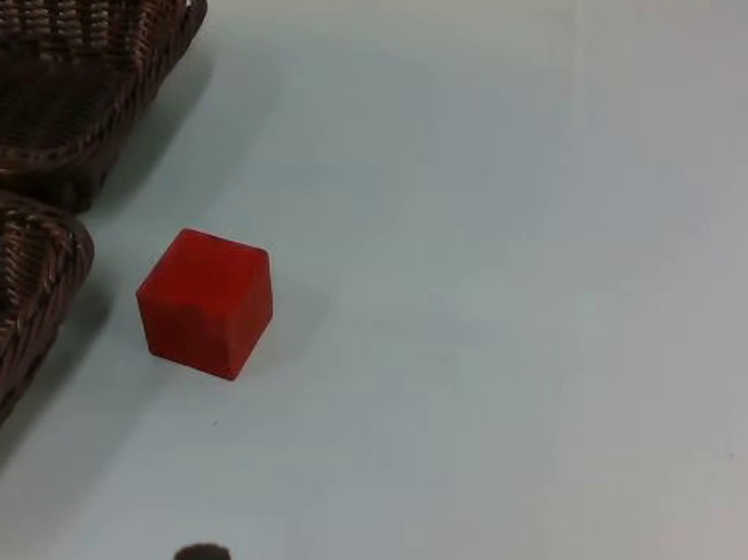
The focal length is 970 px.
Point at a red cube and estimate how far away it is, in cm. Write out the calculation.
Pixel: (208, 302)
Endpoints: (184, 364), (226, 240)
Size in pixels = √((226 − 184)² + (364 − 240)²) = 131 px
Real size ≈ 6.6 cm
Depth = focal length × real size ÷ size in pixels = 970 × 6.6 ÷ 131 = 48.9 cm
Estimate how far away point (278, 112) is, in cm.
62.6
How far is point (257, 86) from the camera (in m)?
0.644
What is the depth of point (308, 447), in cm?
46.1
